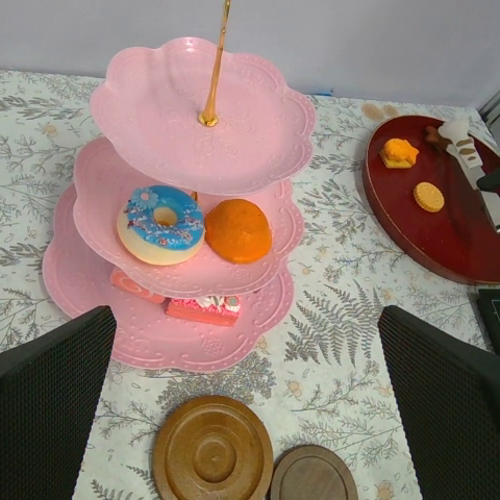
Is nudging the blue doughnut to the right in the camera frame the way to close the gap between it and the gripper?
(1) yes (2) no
1

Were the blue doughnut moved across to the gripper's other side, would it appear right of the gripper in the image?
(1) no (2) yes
2

